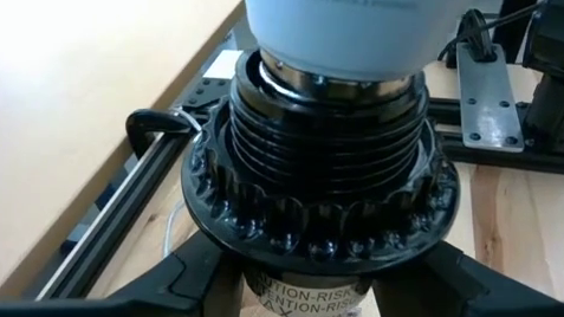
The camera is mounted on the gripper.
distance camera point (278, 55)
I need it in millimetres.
63 millimetres
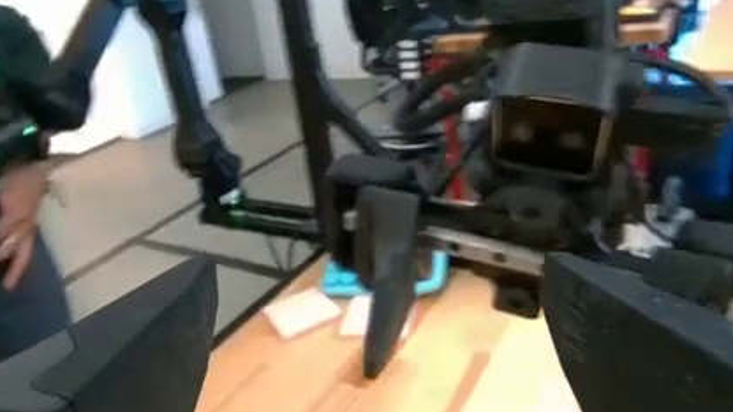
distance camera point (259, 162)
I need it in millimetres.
3935 millimetres
